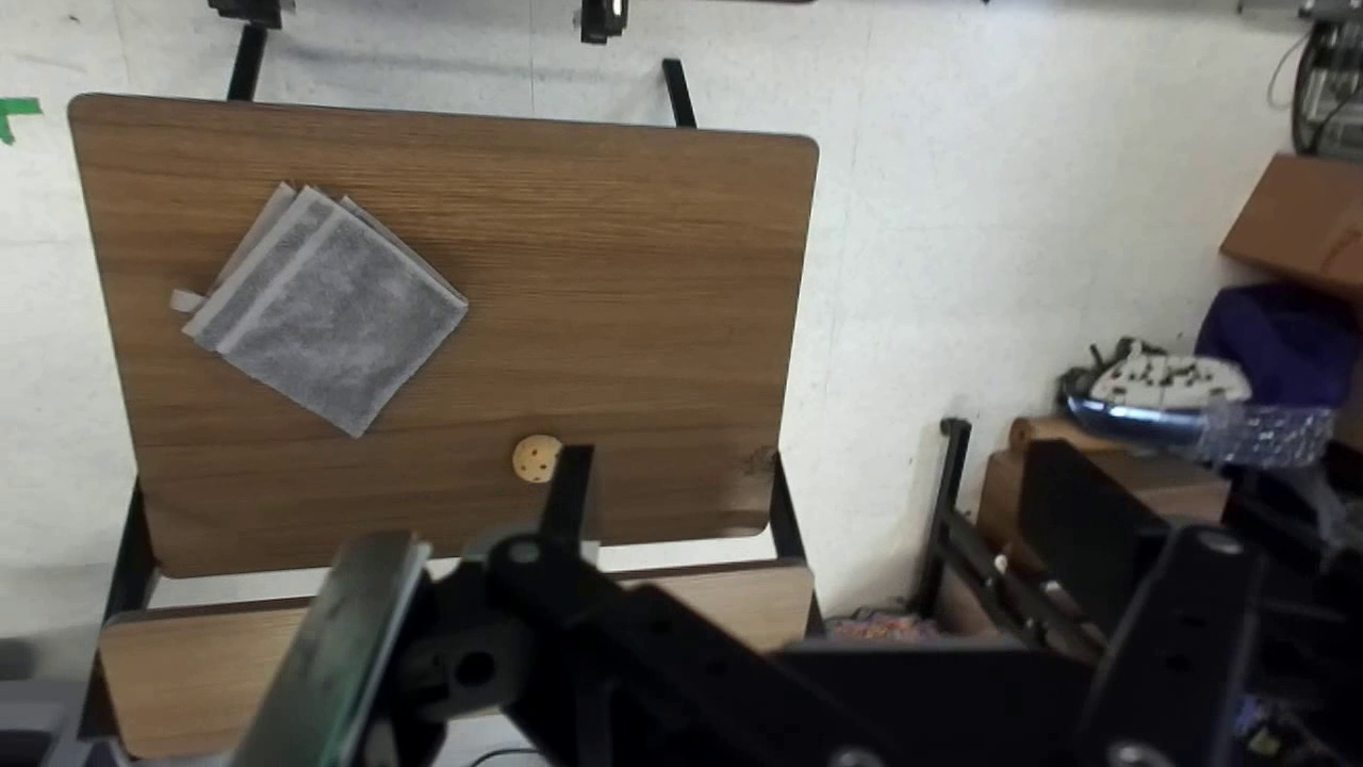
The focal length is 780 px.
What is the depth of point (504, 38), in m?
1.306
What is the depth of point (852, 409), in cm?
177.6
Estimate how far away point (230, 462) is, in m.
0.730
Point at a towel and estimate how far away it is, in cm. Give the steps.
Location: (335, 313)
Endpoints: (256, 379), (388, 229)
Size in the image = sqrt((388 - 256)**2 + (379 - 229)**2) = 200 px
True size ~ 17.9 cm
Distance from the camera = focal length * true size / size in the image = 780 * 17.9 / 200 = 69.8 cm
